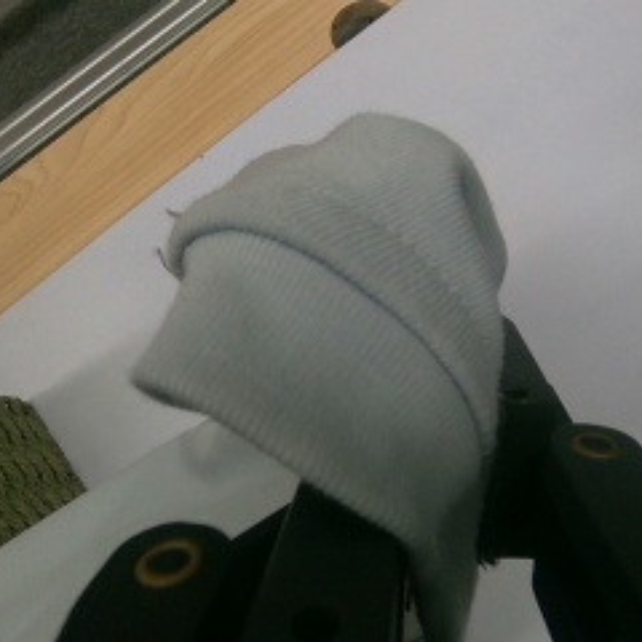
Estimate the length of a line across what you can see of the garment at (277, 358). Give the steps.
Physical span ≈ 4.4 cm
Endpoints: (152, 340), (494, 390)
Span in pixels = √((494 − 152)² + (390 − 340)²) = 346 px
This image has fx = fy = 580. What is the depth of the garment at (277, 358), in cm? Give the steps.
Distance = focal length × physical span ÷ span in pixels = 580 × 4.4 ÷ 346 = 7.4 cm
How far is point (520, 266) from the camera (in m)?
0.341
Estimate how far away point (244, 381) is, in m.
0.067
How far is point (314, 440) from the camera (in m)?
0.067
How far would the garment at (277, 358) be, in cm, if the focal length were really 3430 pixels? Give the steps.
Distance = focal length × physical span ÷ span in pixels = 3430 × 4.4 ÷ 346 = 43.6 cm
